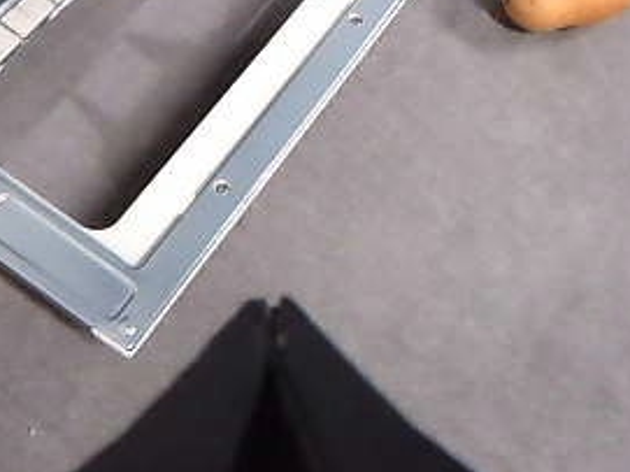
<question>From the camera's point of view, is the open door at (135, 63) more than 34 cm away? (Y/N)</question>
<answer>Y.</answer>
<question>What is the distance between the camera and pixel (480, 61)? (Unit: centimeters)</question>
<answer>59.0</answer>
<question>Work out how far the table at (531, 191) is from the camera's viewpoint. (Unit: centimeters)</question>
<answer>56.6</answer>
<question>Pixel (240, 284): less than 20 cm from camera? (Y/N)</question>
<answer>N.</answer>
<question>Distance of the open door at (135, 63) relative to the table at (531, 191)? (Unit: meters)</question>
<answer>0.219</answer>
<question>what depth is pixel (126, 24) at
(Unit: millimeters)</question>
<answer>536</answer>
